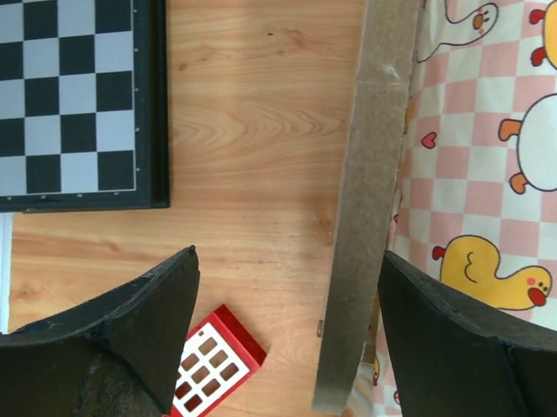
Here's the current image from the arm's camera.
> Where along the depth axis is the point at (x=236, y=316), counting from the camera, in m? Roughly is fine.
0.36 metres
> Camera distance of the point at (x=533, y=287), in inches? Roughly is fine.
6 inches
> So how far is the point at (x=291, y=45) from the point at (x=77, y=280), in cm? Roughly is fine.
31 centimetres
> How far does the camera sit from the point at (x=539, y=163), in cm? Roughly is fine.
16 centimetres
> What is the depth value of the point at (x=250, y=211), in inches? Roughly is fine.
14 inches
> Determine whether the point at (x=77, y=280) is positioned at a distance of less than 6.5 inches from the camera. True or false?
false
